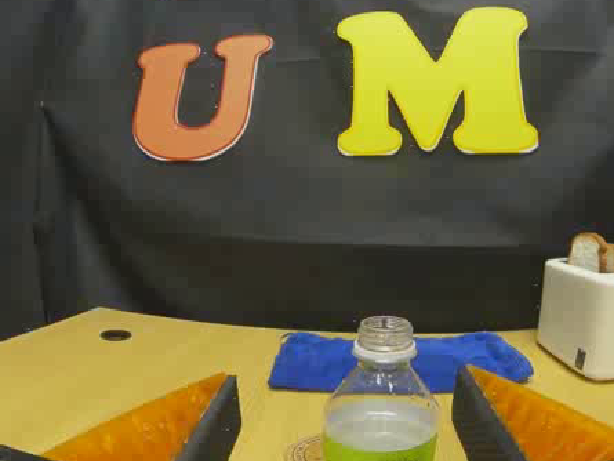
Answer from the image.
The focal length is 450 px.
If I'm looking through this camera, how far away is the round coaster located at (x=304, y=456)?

Somewhere near 33.2 centimeters.

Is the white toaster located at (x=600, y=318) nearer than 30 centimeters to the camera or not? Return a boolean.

False

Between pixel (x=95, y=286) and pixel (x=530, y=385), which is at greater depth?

Pixel (x=95, y=286), by depth.

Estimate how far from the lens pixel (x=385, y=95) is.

The camera is 67.7 centimeters from pixel (x=385, y=95).

